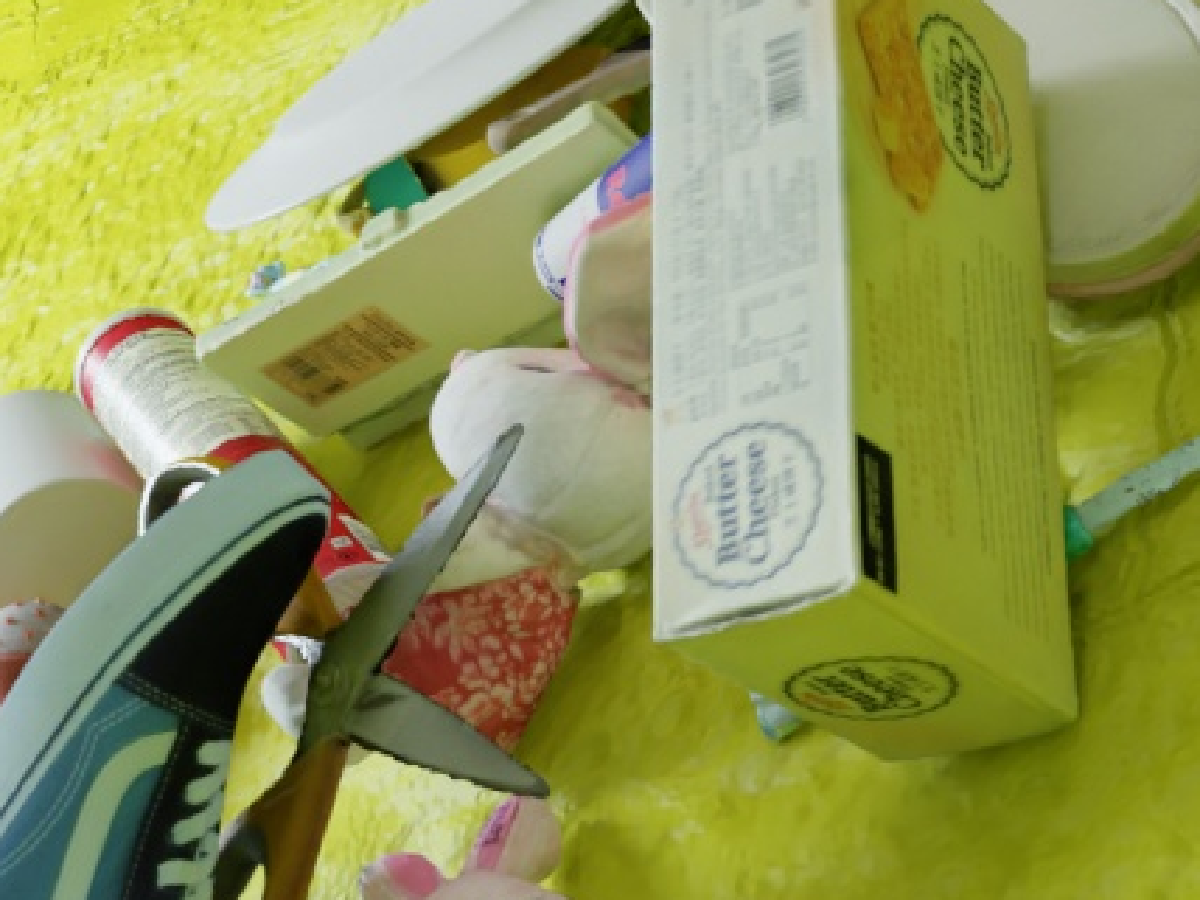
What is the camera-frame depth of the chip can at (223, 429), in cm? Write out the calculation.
Edges: (95, 329), (352, 607)
Actual size across the view ≈ 13.5 cm
Size in the image = √((352 − 95)² + (607 − 329)²) = 379 px
Focal length ≈ 2570 px
Distance from the camera = focal length × actual size / size in the image = 2570 × 13.5 / 379 = 91.5 cm
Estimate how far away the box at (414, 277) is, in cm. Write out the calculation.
Edges: (215, 369), (632, 134)
Actual size across the view ≈ 16.9 cm
Size in the image = √((632 − 215)² + (369 − 134)²) = 479 px
Distance from the camera = focal length × actual size / size in the image = 2570 × 16.9 / 479 = 90.7 cm
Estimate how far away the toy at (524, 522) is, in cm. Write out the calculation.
Edges: (599, 222), (509, 746)
Actual size across the view ≈ 16.1 cm
Size in the image = √((599 − 509)² + (746 − 222)²) = 532 px
Distance from the camera = focal length × actual size / size in the image = 2570 × 16.1 / 532 = 77.8 cm
